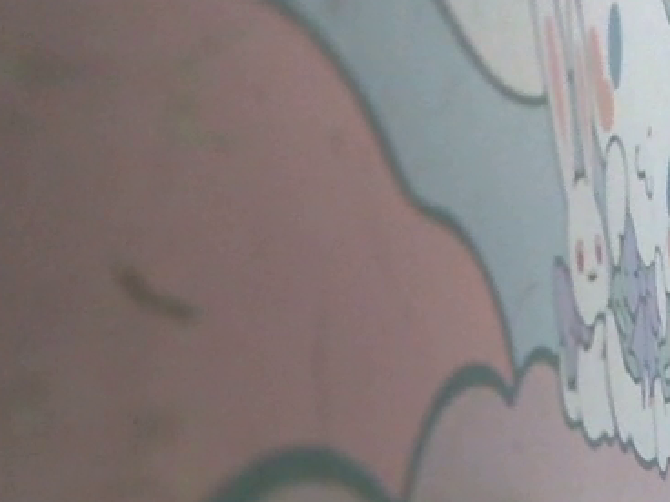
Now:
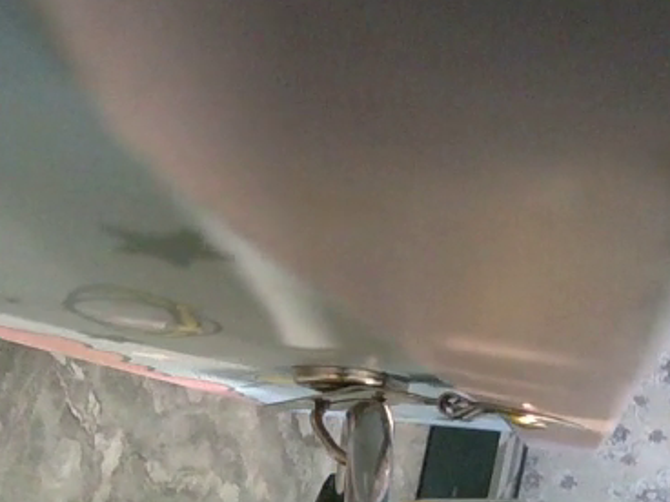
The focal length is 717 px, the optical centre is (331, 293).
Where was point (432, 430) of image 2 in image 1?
out of view
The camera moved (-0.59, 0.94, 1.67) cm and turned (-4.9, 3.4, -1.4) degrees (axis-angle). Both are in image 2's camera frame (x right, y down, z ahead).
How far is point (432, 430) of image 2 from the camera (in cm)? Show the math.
In image 1: out of view, so can't triangulate
Depth by eye ≈ 42.3 cm
